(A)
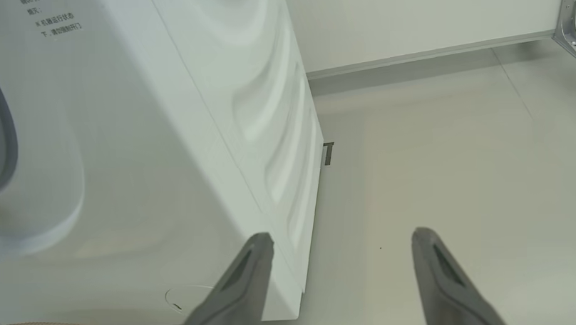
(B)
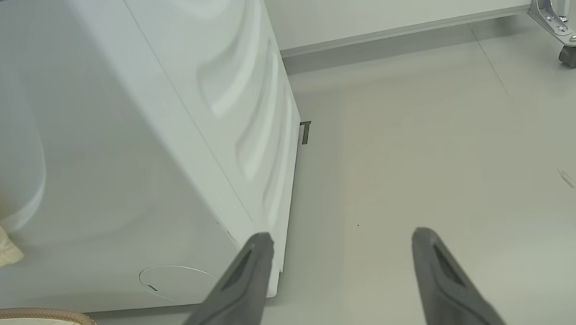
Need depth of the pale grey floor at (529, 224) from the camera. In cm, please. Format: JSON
{"value_cm": 44.1}
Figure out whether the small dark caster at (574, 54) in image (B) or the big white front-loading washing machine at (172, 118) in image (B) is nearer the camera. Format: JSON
{"value": "big white front-loading washing machine"}
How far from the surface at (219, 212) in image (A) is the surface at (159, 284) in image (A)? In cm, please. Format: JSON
{"value_cm": 17.5}
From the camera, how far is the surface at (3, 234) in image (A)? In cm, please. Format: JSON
{"value_cm": 43.1}
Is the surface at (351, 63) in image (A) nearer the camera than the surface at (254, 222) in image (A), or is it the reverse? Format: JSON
{"value": "surface at (254, 222) in image (A)"}
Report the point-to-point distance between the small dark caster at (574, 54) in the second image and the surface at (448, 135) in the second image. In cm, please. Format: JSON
{"value_cm": 29.7}
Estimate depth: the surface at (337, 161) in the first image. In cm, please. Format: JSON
{"value_cm": 71.0}
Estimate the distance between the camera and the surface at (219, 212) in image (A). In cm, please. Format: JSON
{"value_cm": 32.2}
